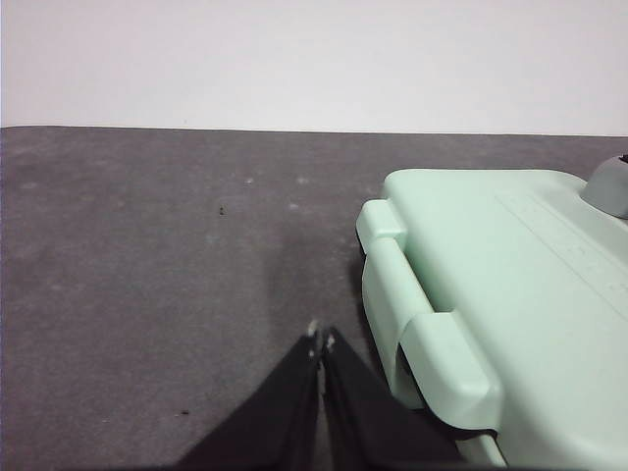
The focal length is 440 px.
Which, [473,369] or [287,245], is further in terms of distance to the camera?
[287,245]

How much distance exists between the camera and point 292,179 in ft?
1.782

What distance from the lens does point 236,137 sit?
2.185 ft

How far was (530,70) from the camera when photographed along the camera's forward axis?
711mm

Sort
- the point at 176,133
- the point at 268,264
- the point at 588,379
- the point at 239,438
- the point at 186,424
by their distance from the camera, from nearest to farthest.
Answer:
1. the point at 239,438
2. the point at 588,379
3. the point at 186,424
4. the point at 268,264
5. the point at 176,133

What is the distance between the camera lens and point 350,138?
0.693m

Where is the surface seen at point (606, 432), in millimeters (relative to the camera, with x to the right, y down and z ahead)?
(96, 66, 150)

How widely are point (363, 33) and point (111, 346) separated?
1.808 feet

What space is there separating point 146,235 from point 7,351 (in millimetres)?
152

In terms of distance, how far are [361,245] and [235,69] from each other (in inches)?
17.53

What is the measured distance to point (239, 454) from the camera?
69mm

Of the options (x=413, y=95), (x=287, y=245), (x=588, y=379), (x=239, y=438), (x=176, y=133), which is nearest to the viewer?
(x=239, y=438)

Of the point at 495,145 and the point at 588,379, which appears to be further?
the point at 495,145

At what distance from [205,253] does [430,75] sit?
488 mm

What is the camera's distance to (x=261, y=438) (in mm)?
72

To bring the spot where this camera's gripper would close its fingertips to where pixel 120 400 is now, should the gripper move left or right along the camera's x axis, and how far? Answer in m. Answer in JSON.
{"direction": "left", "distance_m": 0.115}

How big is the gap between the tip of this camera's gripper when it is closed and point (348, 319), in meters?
0.206

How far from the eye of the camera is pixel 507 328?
193 millimetres

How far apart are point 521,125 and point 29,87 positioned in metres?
0.757

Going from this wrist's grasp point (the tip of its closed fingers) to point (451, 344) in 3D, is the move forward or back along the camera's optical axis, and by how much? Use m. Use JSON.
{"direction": "forward", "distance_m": 0.071}

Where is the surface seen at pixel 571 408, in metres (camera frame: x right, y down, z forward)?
(0.088, 0.061, 0.158)

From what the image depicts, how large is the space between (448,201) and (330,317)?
11.8 centimetres

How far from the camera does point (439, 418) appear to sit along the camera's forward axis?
188mm

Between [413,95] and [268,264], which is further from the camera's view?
[413,95]

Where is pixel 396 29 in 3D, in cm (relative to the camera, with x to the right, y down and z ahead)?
(11.1, -30.2, 65.5)

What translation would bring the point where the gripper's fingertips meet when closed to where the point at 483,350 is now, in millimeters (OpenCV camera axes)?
(67, 19, 65)

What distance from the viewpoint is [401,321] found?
225mm
